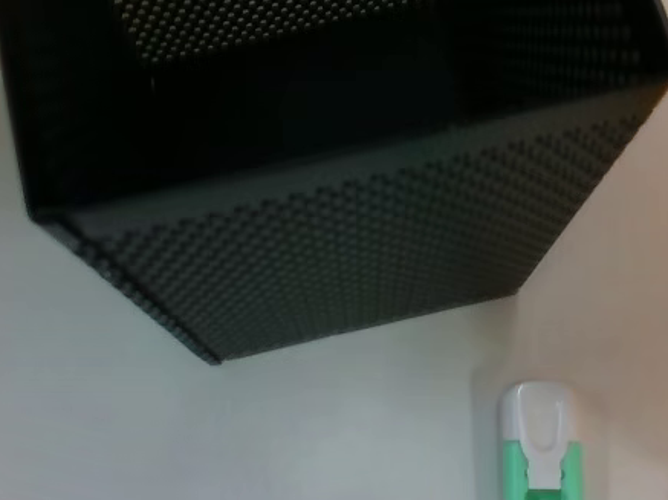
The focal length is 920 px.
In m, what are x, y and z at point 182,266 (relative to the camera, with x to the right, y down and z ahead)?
(-0.021, 0.002, 0.131)

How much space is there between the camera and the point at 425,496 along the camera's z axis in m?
0.20

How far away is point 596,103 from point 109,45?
0.342ft

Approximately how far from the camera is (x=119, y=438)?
0.664 ft

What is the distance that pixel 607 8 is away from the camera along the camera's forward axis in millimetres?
117

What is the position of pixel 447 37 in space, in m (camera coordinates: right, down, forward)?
(0.026, -0.049, 0.218)

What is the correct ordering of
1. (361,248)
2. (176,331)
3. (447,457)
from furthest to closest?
(447,457)
(176,331)
(361,248)

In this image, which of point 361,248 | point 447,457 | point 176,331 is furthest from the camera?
point 447,457

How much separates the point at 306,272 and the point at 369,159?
4.5 cm

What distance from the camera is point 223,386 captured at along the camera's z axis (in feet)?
0.67

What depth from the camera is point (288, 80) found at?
219 mm

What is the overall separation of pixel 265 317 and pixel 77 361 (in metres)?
0.06

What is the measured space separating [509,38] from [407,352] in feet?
0.23

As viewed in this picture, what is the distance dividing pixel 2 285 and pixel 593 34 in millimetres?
146

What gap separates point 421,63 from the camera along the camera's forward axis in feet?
0.72

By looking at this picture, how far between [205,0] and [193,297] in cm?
7.8

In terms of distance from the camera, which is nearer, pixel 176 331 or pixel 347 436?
pixel 176 331

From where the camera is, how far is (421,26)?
0.725ft

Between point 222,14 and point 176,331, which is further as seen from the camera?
point 222,14

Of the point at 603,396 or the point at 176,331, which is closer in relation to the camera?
the point at 176,331

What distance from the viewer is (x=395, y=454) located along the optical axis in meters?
0.20

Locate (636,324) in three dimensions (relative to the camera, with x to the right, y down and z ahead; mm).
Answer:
(66, 17, 205)

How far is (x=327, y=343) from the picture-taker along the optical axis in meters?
0.21
